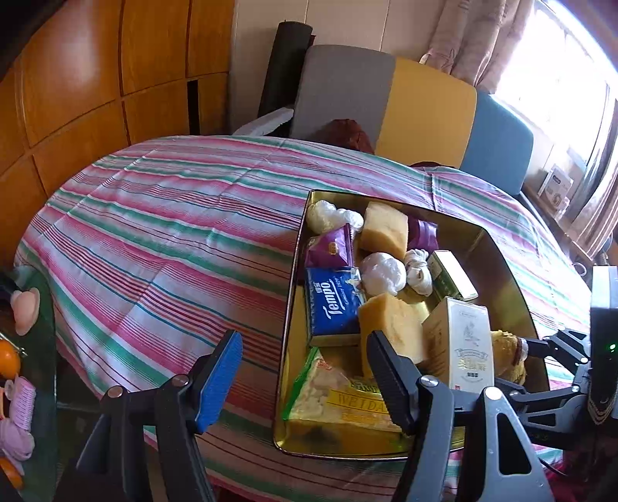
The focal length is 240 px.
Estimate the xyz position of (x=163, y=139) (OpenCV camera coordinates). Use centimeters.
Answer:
(-40.5, -37.6, 52.6)

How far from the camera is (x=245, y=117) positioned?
3.773 ft

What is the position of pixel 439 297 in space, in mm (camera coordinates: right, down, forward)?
(155, 31, 238)

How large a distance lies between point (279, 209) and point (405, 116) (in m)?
0.809

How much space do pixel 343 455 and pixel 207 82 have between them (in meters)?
1.376

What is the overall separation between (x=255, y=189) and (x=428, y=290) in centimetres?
29.3

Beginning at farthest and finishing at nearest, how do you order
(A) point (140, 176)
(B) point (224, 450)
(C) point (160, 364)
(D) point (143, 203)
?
(A) point (140, 176)
(D) point (143, 203)
(C) point (160, 364)
(B) point (224, 450)

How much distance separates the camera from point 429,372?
163 millimetres

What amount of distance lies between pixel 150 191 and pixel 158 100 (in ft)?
2.251

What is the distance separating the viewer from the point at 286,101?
2.874 feet

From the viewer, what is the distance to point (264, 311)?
0.731 ft

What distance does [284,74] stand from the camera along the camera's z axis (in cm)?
80.0

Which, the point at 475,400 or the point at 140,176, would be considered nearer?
the point at 475,400

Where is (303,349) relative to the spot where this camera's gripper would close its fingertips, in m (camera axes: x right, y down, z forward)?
(0.000, 0.034, 0.068)

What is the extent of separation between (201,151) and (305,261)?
0.418 meters

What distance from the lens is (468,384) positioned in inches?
5.14

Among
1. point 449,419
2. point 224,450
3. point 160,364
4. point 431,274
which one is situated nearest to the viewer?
point 449,419

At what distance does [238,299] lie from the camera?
22.8 cm

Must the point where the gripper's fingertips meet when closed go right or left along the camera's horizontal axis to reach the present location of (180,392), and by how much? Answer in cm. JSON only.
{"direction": "left", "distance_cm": 4.2}

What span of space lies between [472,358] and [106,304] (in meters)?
0.360

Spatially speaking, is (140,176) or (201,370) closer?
(201,370)

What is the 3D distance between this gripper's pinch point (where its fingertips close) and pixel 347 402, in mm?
66

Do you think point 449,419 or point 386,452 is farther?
point 386,452

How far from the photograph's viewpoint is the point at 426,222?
0.912 feet

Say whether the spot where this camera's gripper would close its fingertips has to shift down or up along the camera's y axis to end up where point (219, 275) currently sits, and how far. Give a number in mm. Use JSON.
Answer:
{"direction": "up", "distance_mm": 29}

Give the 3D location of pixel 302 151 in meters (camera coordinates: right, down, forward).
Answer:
(-0.002, -0.257, 0.470)

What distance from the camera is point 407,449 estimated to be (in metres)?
0.137
